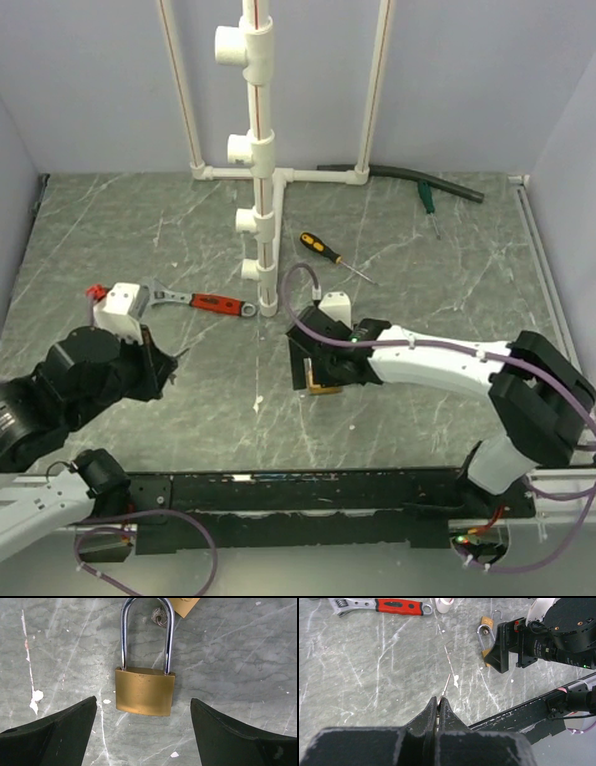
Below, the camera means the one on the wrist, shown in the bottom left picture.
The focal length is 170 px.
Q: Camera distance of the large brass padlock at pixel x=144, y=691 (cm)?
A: 15.9 cm
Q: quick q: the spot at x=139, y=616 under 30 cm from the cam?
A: yes
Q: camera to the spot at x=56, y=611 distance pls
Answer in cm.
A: 15.4 cm
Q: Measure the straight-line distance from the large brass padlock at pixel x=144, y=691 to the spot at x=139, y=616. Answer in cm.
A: 7.0 cm
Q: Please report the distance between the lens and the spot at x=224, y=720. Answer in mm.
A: 92 mm
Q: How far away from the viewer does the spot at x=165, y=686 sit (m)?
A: 0.155 m
